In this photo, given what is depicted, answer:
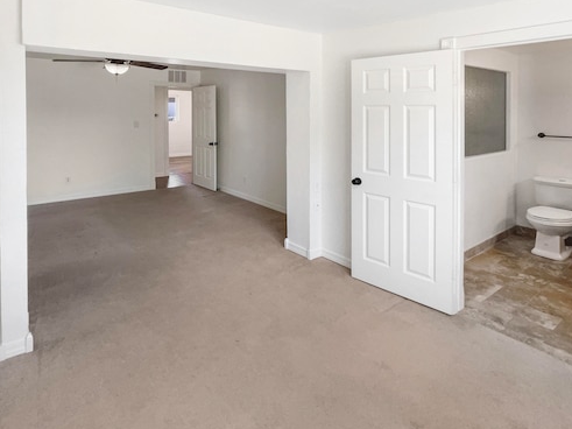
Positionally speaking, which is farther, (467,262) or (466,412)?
(467,262)

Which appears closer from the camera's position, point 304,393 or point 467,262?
point 304,393

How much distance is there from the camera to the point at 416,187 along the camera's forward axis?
10.7ft

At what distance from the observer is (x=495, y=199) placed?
472 centimetres

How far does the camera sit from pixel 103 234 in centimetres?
501

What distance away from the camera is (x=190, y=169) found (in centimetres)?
1057

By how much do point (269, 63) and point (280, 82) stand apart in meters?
2.57

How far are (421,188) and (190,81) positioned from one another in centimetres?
631

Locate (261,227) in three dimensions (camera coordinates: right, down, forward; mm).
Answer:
(-322, 174, 5438)

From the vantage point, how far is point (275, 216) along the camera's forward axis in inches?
240

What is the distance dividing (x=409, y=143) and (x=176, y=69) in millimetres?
6024

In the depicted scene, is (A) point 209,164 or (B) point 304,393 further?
(A) point 209,164

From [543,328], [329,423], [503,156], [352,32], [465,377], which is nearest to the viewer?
[329,423]

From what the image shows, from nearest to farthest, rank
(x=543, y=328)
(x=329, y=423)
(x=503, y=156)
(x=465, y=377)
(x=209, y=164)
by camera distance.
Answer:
(x=329, y=423)
(x=465, y=377)
(x=543, y=328)
(x=503, y=156)
(x=209, y=164)

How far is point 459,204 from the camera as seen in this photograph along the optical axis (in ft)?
10.2

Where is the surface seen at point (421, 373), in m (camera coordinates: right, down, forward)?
(0.75, 0.89, 2.40)

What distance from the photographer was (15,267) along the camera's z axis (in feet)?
7.92

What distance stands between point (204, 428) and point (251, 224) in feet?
12.4

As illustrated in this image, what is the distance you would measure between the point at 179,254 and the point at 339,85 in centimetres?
230

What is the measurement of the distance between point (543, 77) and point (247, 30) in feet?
10.7

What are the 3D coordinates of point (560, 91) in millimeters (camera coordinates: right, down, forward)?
(2831, -1269, 4565)

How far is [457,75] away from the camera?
9.84 feet

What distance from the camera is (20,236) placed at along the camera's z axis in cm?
242
